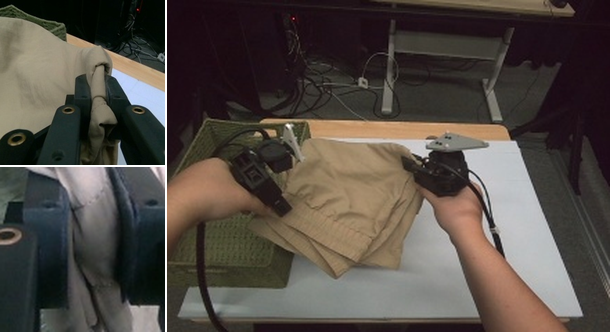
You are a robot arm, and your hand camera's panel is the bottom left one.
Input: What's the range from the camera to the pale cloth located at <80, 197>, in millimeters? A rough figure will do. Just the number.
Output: 94
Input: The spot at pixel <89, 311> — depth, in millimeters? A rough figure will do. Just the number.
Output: 106
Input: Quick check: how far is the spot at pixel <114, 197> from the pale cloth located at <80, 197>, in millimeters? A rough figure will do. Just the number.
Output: 10
